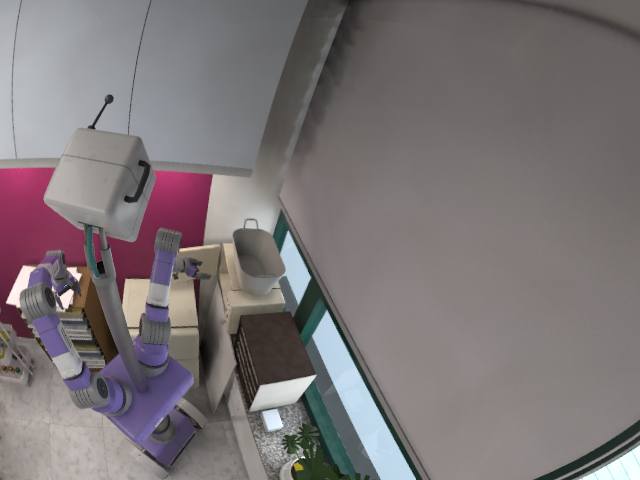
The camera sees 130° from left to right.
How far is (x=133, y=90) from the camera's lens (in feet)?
2.24

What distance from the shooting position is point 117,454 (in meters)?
1.15

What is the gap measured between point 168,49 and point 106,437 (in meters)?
2.26

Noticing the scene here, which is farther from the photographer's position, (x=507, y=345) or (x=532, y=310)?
(x=507, y=345)

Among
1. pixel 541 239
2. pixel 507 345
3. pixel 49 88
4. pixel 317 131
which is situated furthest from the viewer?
pixel 317 131

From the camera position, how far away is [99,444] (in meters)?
1.13

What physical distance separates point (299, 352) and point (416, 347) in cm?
64.4

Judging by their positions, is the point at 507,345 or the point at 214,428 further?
the point at 214,428

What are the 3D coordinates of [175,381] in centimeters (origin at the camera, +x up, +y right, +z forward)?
(-54.1, -55.2, 89.0)

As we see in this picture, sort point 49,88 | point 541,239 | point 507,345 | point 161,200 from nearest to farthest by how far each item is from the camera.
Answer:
point 541,239
point 507,345
point 49,88
point 161,200

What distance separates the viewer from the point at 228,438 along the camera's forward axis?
5.256 feet

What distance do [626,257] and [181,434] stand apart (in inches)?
79.73

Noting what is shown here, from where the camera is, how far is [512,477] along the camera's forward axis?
35.0 centimetres

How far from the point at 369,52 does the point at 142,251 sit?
148.2 centimetres

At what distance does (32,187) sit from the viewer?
0.85 m

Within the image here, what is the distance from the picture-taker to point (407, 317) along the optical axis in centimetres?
69.3

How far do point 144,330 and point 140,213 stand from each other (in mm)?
551

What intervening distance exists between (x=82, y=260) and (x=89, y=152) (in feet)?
4.41

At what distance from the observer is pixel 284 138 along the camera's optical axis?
131.2 cm

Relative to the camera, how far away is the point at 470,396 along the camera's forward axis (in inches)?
19.63

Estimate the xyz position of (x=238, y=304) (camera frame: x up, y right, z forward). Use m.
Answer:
(-0.298, -0.376, 1.245)

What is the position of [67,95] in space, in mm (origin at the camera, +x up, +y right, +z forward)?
(472, -824, 571)

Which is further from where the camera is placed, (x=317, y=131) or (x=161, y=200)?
(x=161, y=200)
